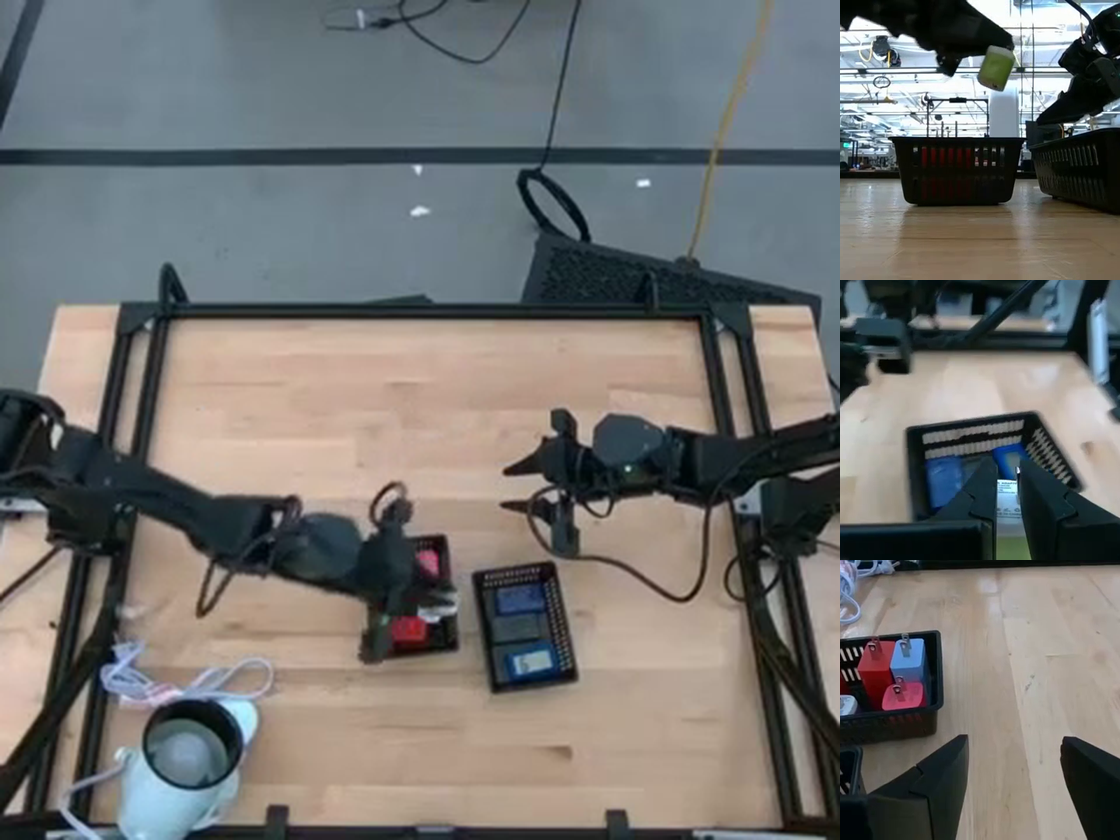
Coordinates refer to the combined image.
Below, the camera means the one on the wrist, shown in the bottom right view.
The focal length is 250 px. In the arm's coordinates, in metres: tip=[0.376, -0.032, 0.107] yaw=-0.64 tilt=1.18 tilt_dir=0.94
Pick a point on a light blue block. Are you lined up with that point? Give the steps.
Light blue block: pixel (907, 657)
Spot straight below the gripper: (1008, 831)
Offset right in the picture ≈ -0.088 m
Offset up in the picture ≈ 0.124 m
Picture right, in the arm's axes = (cos(yaw), sin(yaw)) = (cos(-0.64), sin(-0.64)) = (0.802, -0.597)
Picture up, in the arm's axes = (-sin(yaw), cos(yaw)) = (0.597, 0.802)
Move = offset right × picture right + offset up × picture up = -0.088 × (0.802, -0.597) + 0.124 × (0.597, 0.802) = (0.003, 0.152) m
New position = tip + move = (0.376, -0.032) + (0.003, 0.152) = (0.379, 0.120) m
Distance to move = √(0.003² + 0.152²) = 0.152 m
Lined up (within 0.02 m)? 0.152 ≥ 0.02, so no
